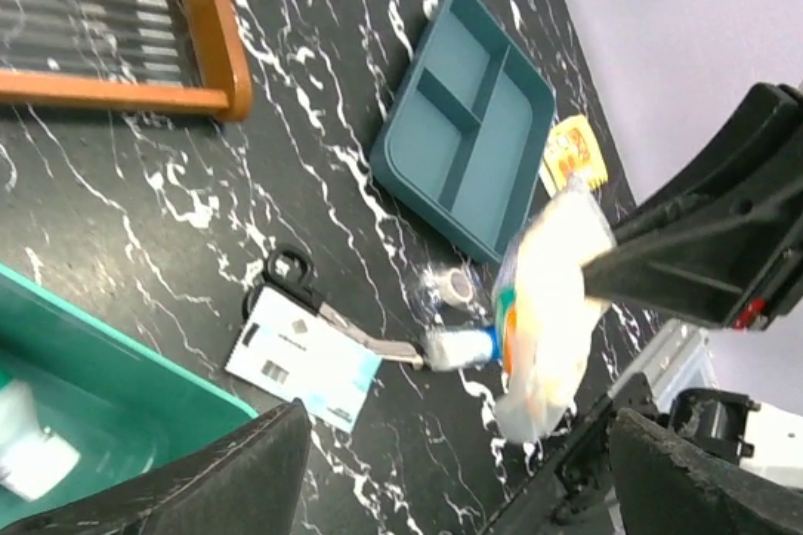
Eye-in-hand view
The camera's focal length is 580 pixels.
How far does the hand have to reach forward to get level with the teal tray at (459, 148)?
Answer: about 37.9 cm
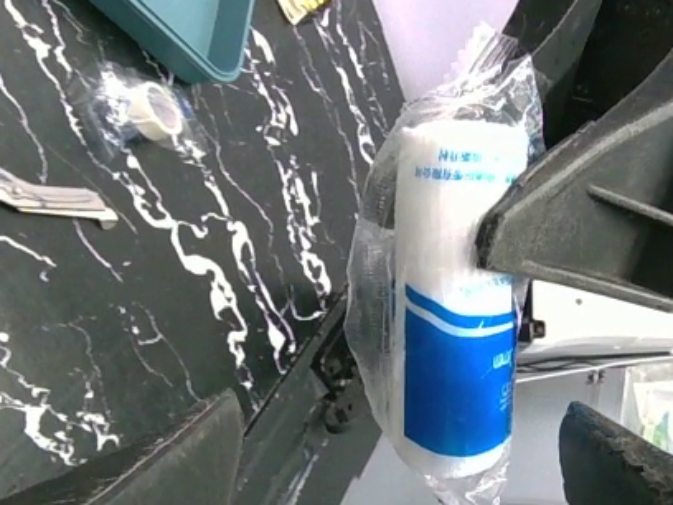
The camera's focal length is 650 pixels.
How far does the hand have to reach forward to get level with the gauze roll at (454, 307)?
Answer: about 1.4 cm
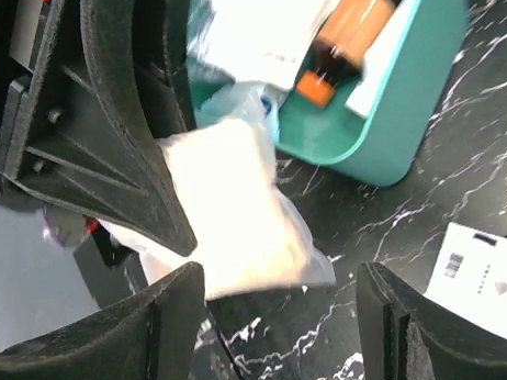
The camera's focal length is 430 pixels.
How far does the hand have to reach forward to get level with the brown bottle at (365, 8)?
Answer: about 23.3 cm
